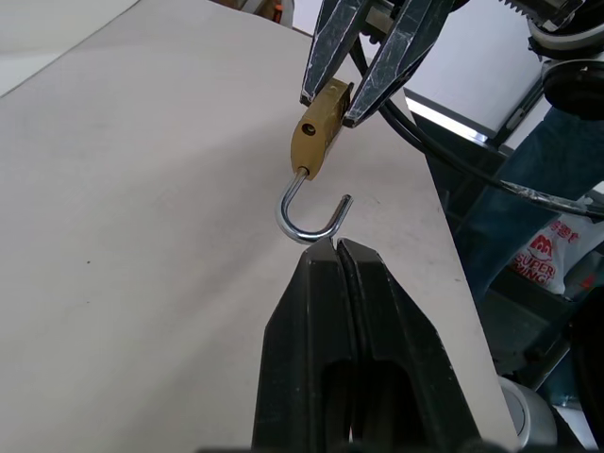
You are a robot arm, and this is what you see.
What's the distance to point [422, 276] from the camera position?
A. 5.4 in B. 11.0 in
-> B
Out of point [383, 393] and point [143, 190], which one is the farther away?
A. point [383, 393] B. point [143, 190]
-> B
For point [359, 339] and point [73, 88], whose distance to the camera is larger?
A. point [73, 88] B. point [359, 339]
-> A
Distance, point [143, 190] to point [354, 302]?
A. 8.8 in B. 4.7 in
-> A
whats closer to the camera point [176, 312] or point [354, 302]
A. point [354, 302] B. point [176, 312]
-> A
